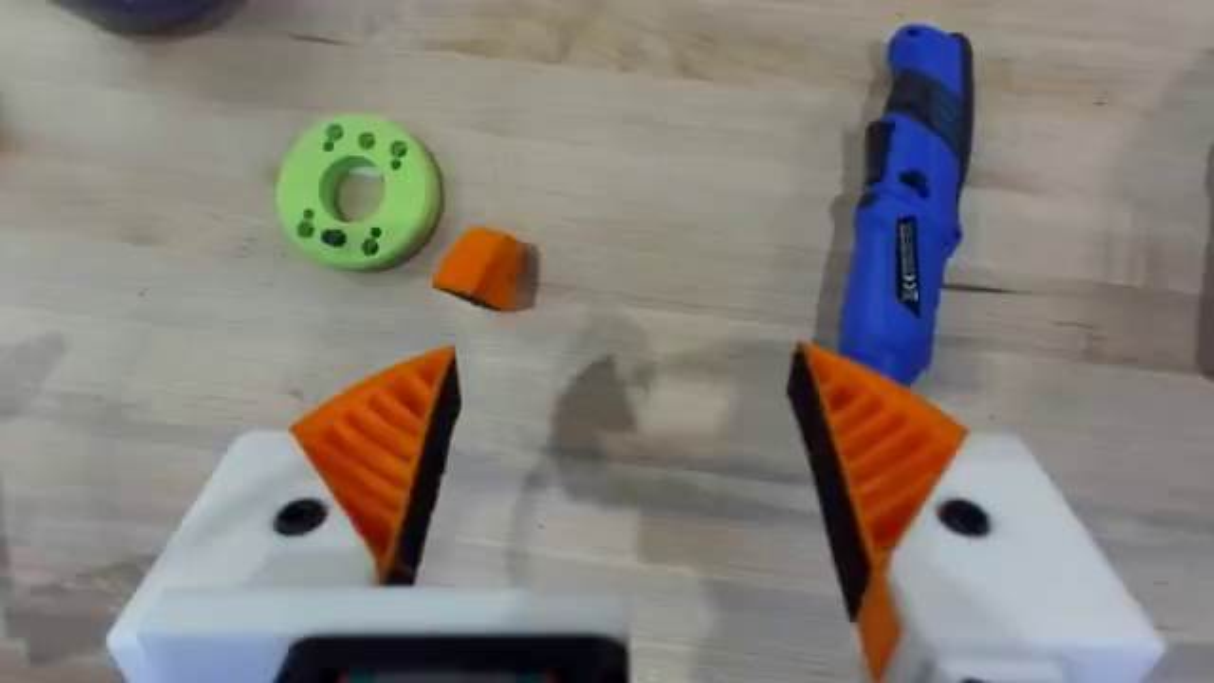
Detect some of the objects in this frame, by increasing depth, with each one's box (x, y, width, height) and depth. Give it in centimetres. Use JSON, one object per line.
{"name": "small orange plastic piece", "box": [432, 226, 93, 85], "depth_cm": 32.8}
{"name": "blue cordless screwdriver", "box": [840, 25, 135, 360], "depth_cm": 36.0}
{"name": "green plastic ring", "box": [275, 116, 167, 153], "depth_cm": 39.0}

